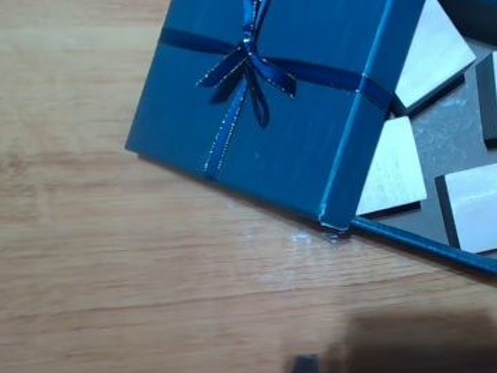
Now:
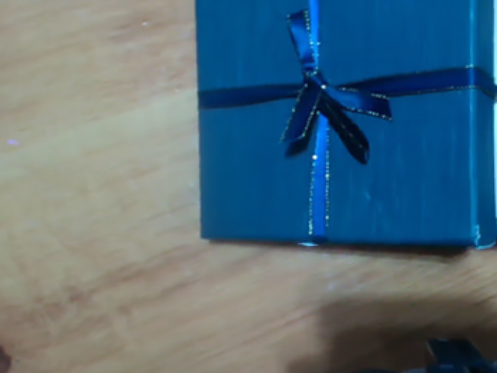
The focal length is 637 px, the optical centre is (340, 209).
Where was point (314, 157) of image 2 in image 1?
[228, 110]
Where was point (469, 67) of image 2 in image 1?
[362, 75]
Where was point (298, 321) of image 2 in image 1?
[189, 248]
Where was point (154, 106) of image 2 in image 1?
[130, 30]
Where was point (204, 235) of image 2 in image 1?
[127, 146]
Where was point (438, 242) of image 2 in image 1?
[294, 208]
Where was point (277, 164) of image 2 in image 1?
[200, 107]
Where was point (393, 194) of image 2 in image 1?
[274, 158]
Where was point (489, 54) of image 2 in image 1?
[391, 73]
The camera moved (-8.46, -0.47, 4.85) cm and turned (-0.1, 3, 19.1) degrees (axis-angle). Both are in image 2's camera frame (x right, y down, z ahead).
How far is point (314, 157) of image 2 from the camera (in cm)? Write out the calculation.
In image 1: (228, 110)
Lens distortion: small
Corrected for the turn = (228, 110) rotated by (0.1, -3, -19.1) degrees = (167, 156)
Shift in x = 167 − 314 = -147 px
Pixels from centre = 167 − 340 = -173 px
Depth = (focal length × move right − pixels from centre × move ahead) / shift = (637 × (-8.46) − (-173) × 4.85) / (-147) = (-5389.02 − (-839.05)) / (-147) = -4549.97 / (-147) = 31.0 cm
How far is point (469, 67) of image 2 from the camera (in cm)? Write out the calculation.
In image 1: (362, 75)
Lens distortion: small
Corrected for the turn = (362, 75) rotated by (0.1, -3, -19.1) degrees = (284, 79)
Shift in x = 284 − 469 = -185 px
Pixels from centre = 284 − 340 = -56 px
Depth = (focal length × move right − pixels from centre × move ahead) / shift = (637 × (-8.46) − (-56) × 4.85) / (-185) = (-5389.02 − (-271.6)) / (-185) = -5117.42 / (-185) = 27.7 cm
